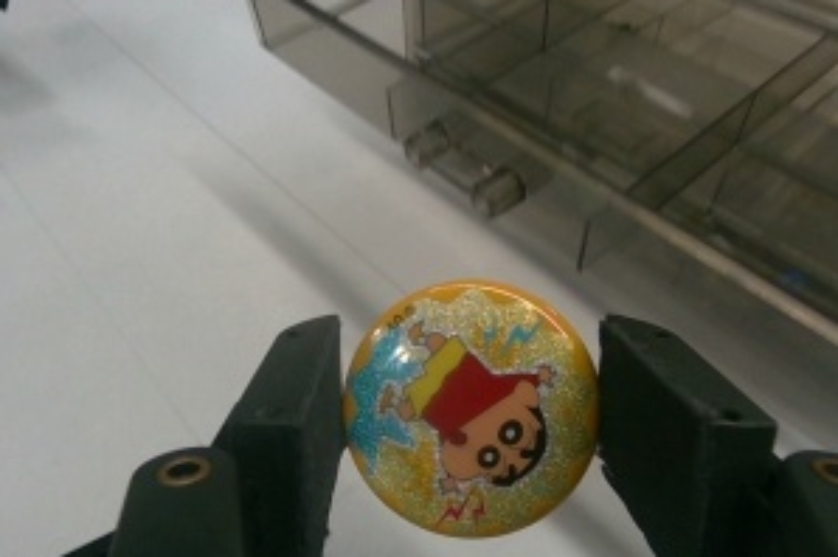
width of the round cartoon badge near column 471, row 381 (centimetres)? 3.7 cm
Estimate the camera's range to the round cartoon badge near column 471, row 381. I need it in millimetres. 86 mm
